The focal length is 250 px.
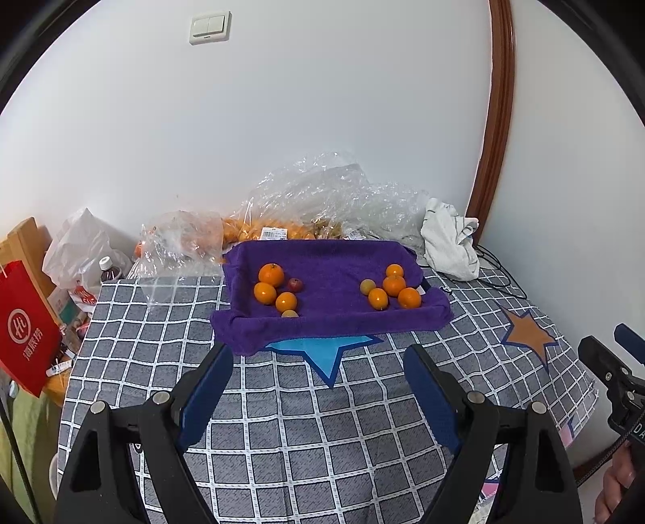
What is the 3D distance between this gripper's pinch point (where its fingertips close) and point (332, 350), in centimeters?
21.1

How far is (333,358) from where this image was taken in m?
0.322

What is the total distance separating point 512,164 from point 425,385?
0.788 meters

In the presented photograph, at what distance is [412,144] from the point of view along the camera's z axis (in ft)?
1.832

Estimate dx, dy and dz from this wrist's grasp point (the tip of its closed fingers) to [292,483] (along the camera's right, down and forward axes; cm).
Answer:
(-2.6, 16.7, 5.3)

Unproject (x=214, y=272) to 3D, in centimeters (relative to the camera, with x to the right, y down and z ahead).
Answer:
(-18.9, -1.4, 42.3)

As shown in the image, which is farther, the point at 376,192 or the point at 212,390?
the point at 376,192

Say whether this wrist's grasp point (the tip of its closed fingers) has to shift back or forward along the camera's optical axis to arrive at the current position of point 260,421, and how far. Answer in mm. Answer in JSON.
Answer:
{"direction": "forward", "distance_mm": 107}

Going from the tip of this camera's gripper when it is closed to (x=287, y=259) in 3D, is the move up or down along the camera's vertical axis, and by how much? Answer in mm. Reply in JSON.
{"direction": "up", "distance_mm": 74}

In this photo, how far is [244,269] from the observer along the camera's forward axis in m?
0.409

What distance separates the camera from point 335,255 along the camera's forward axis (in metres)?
0.501

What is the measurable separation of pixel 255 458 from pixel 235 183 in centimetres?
54.8

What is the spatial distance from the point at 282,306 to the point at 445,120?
0.652m

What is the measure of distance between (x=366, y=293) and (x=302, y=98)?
1.471 feet

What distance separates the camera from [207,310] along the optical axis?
356 mm

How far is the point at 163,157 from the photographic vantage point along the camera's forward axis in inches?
17.73

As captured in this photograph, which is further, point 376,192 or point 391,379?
point 376,192

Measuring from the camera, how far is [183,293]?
1.247 feet

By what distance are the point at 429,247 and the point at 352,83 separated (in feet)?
1.409

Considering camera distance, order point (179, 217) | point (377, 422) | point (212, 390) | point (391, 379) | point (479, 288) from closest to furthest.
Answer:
point (212, 390), point (377, 422), point (391, 379), point (179, 217), point (479, 288)

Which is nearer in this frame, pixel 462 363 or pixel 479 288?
pixel 462 363

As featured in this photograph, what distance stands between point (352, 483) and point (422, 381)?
19.2 cm

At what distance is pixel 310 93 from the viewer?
1.458ft

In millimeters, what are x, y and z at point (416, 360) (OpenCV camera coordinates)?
(43, 35, 99)

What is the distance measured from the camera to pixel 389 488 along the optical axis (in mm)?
181

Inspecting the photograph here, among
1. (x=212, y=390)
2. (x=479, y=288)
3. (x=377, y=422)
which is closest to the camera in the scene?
(x=212, y=390)

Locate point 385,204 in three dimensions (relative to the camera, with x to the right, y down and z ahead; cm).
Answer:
(16.2, -18.7, 57.7)
